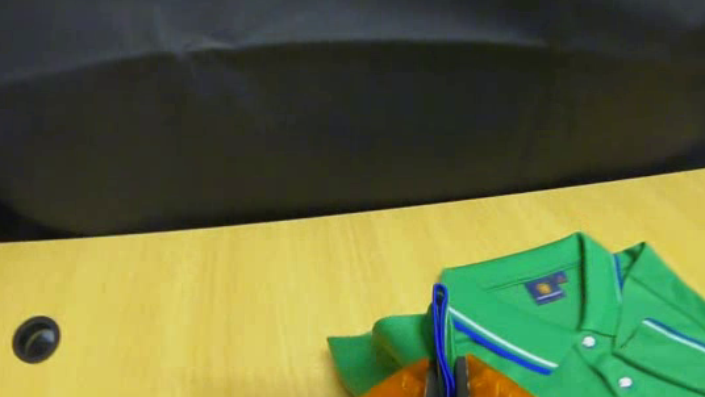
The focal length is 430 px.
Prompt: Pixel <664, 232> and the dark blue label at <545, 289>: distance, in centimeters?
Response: 17.1

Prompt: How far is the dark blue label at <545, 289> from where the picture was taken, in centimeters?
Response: 29.6

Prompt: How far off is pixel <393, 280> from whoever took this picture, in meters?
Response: 0.314

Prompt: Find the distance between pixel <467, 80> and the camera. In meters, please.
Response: 0.328

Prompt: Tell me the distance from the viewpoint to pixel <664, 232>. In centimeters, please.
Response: 33.5

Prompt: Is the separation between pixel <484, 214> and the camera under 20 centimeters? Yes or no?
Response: No.

